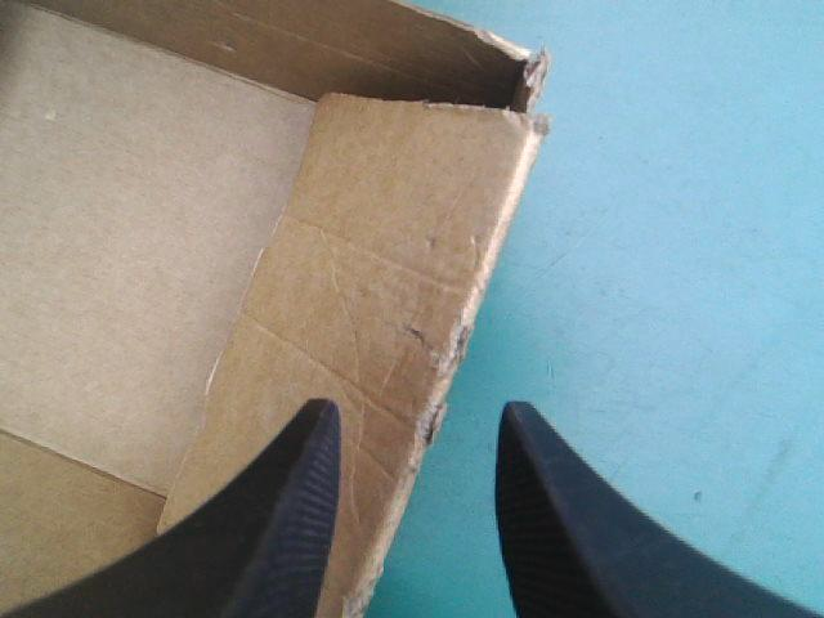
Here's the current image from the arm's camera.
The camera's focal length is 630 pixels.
**Question:** You're looking through the wrist camera. How would you move to aim straight at the box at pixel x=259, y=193?
**Answer:** 6.4 cm left and 1.4 cm up in the gripper frame.

**Question:** How far must I push the gripper forward so the fingertips line up with the box?
**Answer:** Approximately 15.2 cm.

